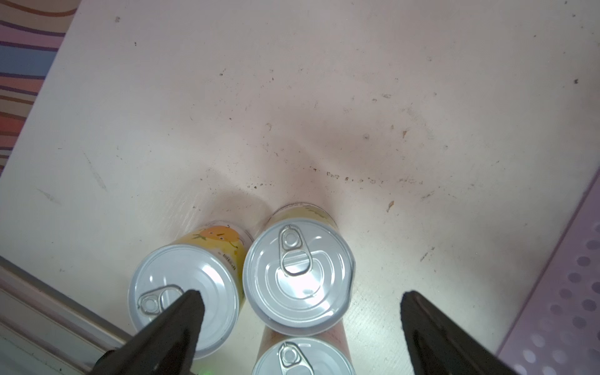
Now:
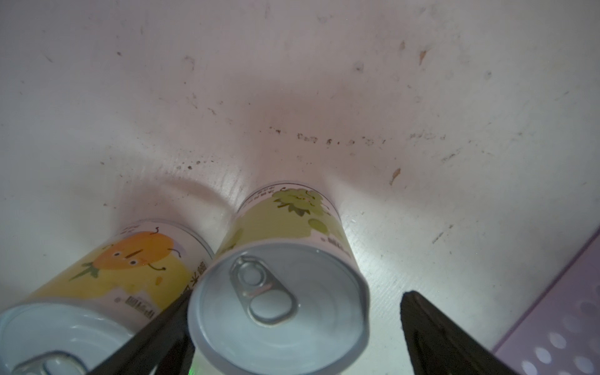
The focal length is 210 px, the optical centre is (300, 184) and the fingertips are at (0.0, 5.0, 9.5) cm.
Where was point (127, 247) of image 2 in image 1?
[215, 230]
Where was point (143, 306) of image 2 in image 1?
[230, 261]
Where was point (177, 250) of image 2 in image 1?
[241, 240]
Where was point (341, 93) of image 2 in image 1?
[355, 150]
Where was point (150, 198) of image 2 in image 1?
[225, 206]
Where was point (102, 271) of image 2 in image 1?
[207, 238]
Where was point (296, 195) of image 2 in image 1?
[317, 210]
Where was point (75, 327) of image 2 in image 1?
[197, 265]
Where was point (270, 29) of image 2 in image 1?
[316, 113]
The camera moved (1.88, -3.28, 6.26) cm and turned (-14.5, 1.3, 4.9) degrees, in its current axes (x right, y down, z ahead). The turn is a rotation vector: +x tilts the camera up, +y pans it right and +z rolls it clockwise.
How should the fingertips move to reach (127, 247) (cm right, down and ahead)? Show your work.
Match in image 1: (215, 230)
Lens distortion: small
With the camera's turn undone = (215, 230) rotated by (14.5, -1.3, -4.9) degrees = (214, 183)
Shift in x = 214 - 127 = 87 px
Pixels from centre = 214 - 300 = -86 px
Depth = (focal length · move right - pixels from centre · move ahead) / shift = (210 · 1.88 - (-86) · 6.26) / 87 = (394.8 - (-538.36)) / 87 = 933.16 / 87 = 10.7 cm
Right of the camera ≈ -8.8 cm
Down from the camera ≈ 3.0 cm
Offset = (right, down, depth) - fingertips = (-8.8, 3.0, 10.7) - (0.0, 5.0, 9.5) = (-8.8, -2.0, 1.2) cm
Would the fingertips close on that exact spot? no
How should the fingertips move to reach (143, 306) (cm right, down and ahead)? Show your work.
Match in image 1: (230, 261)
Lens distortion: small
With the camera's turn undone = (230, 261) rotated by (14.5, -1.3, -4.9) degrees = (233, 211)
Shift in y = 211 - 306 = -95 px
Pixels from centre = 211 - 184 = 27 px
Depth = (focal length · move down - pixels from centre · move ahead) / shift = (210 · (-3.28) - 27 · 6.26) / (-95) = (-688.8 - 169.02) / (-95) = -857.82 / (-95) = 9.0 cm
Right of the camera ≈ -6.8 cm
Down from the camera ≈ 4.9 cm
Offset = (right, down, depth) - fingertips = (-6.8, 4.9, 9.0) - (0.0, 5.0, 9.5) = (-6.8, -0.1, -0.5) cm
Would the fingertips close on that exact spot? no
